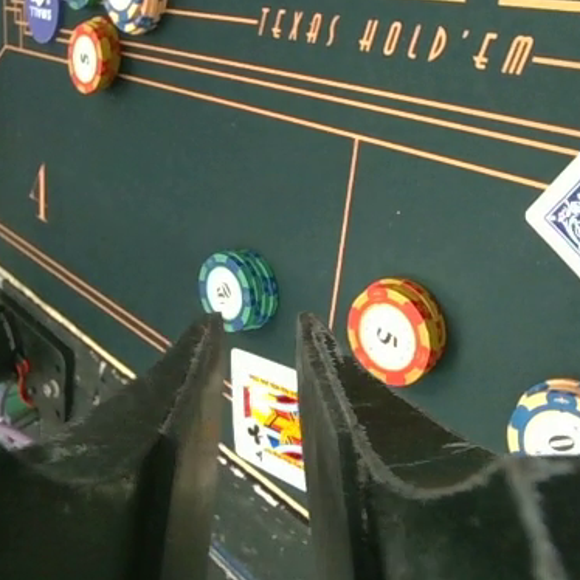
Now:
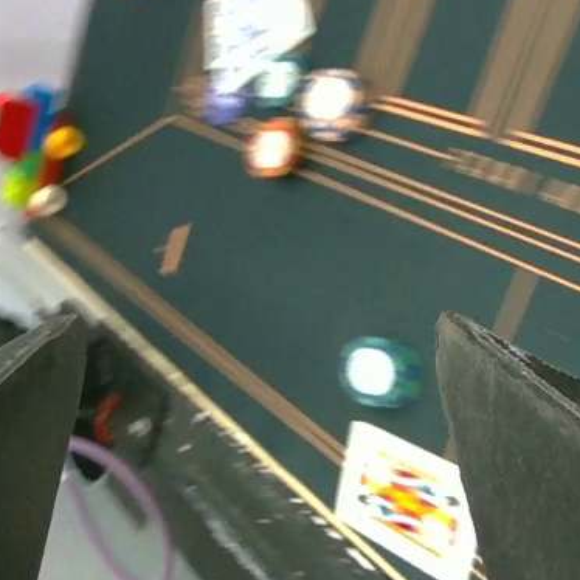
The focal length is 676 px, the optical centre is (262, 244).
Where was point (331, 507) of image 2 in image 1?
[231, 446]
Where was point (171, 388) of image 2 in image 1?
[74, 341]
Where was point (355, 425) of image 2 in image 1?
[231, 354]
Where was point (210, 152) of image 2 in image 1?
[45, 76]
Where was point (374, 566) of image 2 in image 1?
[277, 500]
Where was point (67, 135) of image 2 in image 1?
out of view
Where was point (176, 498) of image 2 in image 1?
hidden
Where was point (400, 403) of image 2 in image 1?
[259, 323]
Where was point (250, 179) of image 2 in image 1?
[83, 97]
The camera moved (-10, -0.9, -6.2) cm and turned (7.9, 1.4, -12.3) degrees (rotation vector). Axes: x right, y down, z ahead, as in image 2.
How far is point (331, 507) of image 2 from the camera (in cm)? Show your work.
Match in image 1: (231, 446)
Lens distortion: small
Without the rotation = (231, 446) rotated by (-7.9, -1.4, 12.3) degrees = (157, 538)
Disparity in x = 157 − 331 = -174 px
Pixels from centre = 157 − 262 = -105 px
Depth = (focal length × move right − pixels from centre × move ahead) / disparity = (676 × (-10) − (-105) × (-6.2)) / (-174) = (-6760 − 651) / (-174) = -7411 / (-174) = 42.6 cm
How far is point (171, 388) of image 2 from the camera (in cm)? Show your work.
Match in image 1: (74, 341)
Lens distortion: small
Without the rotation = (74, 341) rotated by (-7.9, -1.4, 12.3) degrees = (24, 393)
Disparity in x = 24 − 171 = -147 px
Pixels from centre = 24 − 262 = -238 px
Depth = (focal length × move right − pixels from centre × move ahead) / disparity = (676 × (-10) − (-238) × (-6.2)) / (-147) = (-6760 − 1475.6) / (-147) = -8235.6 / (-147) = 56.0 cm
